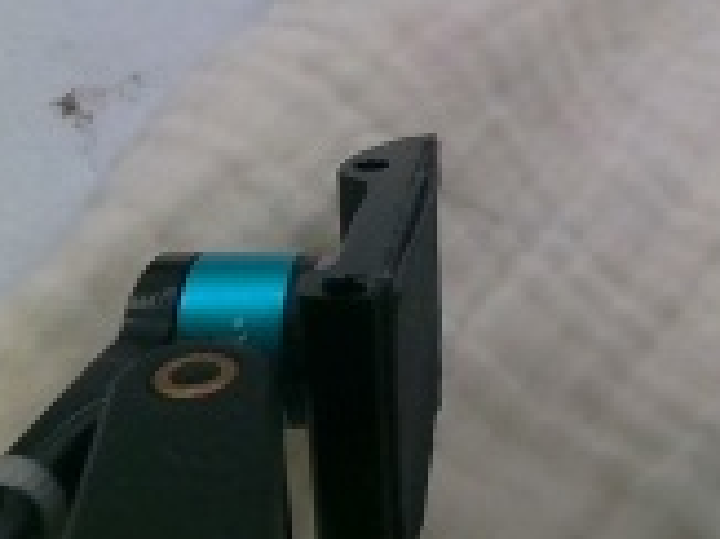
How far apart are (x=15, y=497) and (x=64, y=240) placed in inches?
2.87

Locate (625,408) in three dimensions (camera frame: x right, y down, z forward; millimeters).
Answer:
(35, 18, 125)

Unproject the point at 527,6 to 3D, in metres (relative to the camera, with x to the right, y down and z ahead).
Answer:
(0.028, -0.043, 0.153)

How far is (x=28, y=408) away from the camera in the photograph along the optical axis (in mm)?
128

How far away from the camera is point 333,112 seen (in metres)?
0.144

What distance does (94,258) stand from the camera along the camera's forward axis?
0.136 m

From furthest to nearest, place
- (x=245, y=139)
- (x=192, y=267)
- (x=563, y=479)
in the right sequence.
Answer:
(x=245, y=139) → (x=563, y=479) → (x=192, y=267)

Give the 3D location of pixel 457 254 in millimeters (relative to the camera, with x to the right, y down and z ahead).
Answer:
(14, -2, 135)

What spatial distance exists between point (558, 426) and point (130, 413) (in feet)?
0.228

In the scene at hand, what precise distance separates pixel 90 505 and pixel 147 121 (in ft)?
0.301

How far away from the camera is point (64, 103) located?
147 mm

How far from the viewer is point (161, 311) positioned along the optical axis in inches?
3.27

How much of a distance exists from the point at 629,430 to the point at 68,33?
0.102 metres

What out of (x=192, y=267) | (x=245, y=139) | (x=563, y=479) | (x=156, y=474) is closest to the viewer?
(x=156, y=474)

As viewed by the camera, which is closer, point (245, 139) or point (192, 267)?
point (192, 267)

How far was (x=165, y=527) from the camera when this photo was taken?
6.0 cm

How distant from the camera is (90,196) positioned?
0.460 ft

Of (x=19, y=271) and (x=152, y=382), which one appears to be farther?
(x=19, y=271)

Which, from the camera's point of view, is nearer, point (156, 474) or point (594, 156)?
point (156, 474)

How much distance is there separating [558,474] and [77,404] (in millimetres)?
67

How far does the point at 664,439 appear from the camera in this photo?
123mm

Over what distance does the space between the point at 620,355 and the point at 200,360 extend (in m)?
0.071

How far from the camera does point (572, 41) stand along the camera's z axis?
0.493 feet
